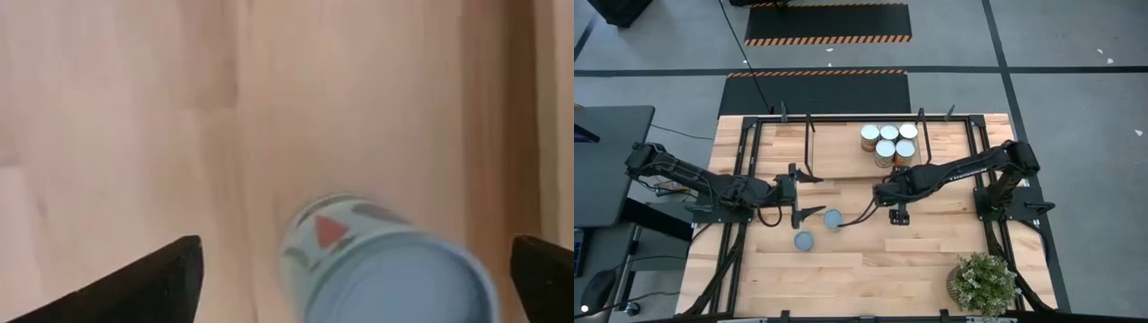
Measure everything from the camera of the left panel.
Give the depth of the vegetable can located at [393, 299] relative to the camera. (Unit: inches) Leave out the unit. 5
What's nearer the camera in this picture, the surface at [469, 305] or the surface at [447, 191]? surface at [469, 305]
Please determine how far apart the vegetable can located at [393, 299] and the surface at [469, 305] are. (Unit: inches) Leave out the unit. 1
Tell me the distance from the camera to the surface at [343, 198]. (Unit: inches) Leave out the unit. 8
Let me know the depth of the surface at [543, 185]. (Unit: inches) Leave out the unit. 7
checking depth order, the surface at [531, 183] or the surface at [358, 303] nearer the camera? surface at [358, 303]
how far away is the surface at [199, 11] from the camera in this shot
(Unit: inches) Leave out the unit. 8
